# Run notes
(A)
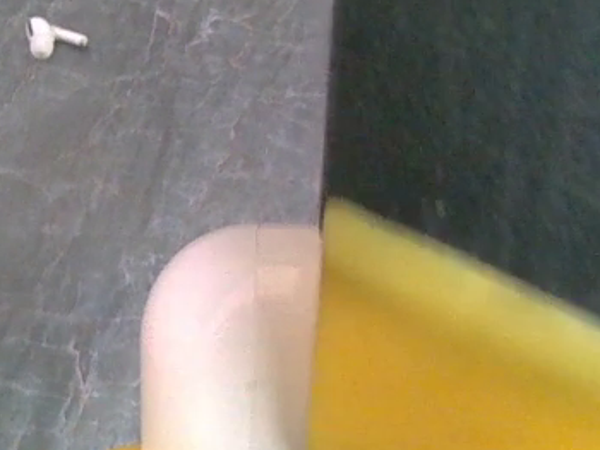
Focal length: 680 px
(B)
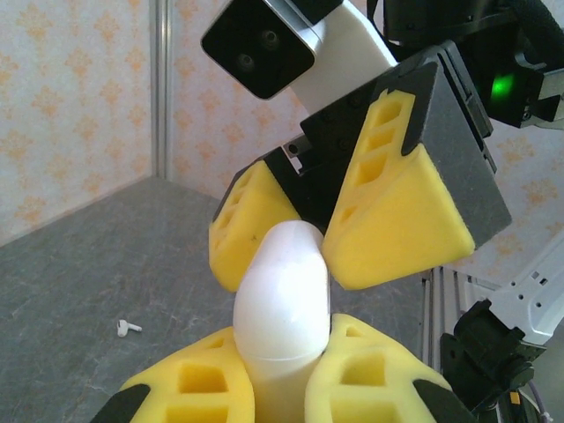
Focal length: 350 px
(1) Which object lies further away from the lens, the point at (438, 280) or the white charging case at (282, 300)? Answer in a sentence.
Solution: That's the point at (438, 280).
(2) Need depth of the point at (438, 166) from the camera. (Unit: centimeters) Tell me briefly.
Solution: Depth: 8.9 cm.
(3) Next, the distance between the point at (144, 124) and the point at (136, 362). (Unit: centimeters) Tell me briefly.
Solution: Around 58.8 cm, point to point.
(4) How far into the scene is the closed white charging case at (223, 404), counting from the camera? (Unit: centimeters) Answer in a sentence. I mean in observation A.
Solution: The camera is 7.3 cm from the closed white charging case at (223, 404).
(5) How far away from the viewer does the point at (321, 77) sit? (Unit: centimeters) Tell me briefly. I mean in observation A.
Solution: Estimated at 39.9 cm.
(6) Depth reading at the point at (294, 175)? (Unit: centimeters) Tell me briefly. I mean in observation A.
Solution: Close to 36.6 cm.
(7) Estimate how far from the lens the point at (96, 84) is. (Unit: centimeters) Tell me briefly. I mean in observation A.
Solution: Estimated at 37.8 cm.
